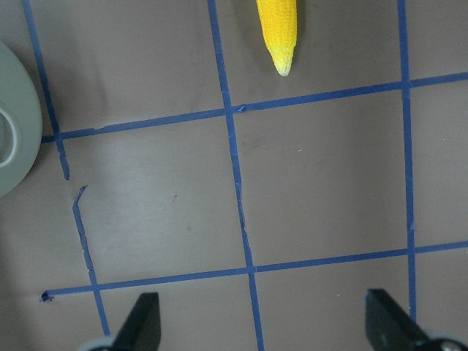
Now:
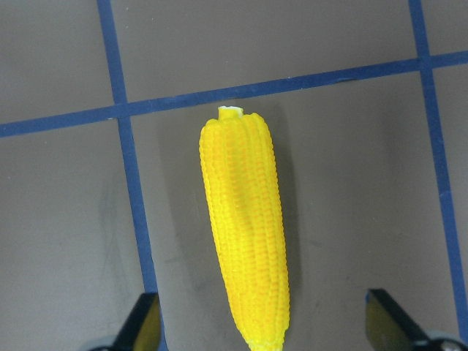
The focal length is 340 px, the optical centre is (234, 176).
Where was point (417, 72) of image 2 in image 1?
out of view
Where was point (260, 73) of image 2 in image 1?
out of view
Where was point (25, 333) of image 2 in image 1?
[144, 61]
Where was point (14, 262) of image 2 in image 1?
[136, 16]
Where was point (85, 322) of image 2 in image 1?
[178, 54]
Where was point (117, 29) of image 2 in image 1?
out of view
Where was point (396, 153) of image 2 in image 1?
out of view
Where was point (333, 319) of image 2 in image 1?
[324, 55]
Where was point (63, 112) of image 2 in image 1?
out of view
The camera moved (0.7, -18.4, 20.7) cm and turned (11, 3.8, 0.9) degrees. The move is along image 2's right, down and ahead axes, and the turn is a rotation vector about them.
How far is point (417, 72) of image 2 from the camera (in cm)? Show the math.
Same point in image 1: out of view, so can't triangulate
Estimated depth ~ 26.0 cm
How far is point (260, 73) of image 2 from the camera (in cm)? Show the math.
Same point in image 1: out of view, so can't triangulate
Estimated depth ~ 25.7 cm
